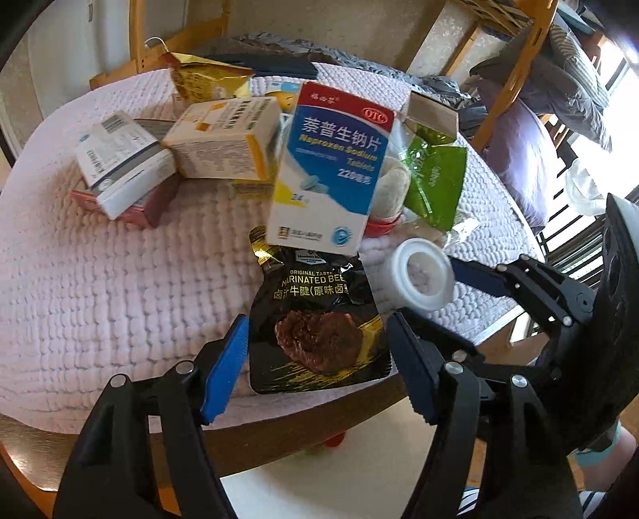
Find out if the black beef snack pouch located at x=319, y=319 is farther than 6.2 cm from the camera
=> yes
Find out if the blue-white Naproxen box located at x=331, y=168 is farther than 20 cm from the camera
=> no
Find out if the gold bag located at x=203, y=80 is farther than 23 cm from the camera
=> no
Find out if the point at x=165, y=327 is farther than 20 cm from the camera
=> no
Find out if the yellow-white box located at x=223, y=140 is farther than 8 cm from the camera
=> yes
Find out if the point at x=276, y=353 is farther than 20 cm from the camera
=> no
